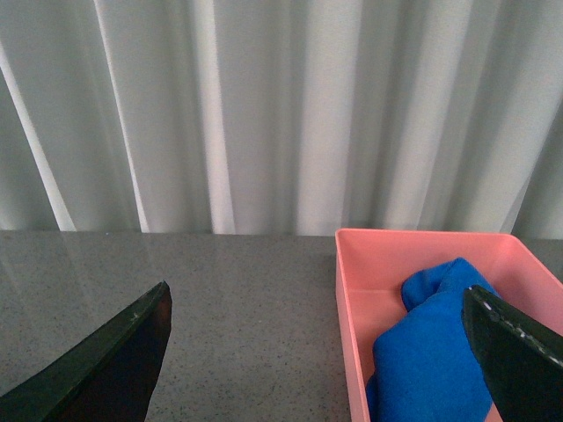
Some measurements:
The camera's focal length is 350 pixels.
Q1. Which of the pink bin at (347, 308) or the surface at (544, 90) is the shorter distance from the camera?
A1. the pink bin at (347, 308)

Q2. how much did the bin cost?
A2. can't tell from the photo

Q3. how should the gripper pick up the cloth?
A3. pinch a raised fold of the cloth and lift it straight up so it clears the bin's walls.

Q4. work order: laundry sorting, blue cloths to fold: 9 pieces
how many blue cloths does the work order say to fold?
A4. the work order says to fold 9 pieces.

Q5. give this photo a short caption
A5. blue cloth in a pink bin

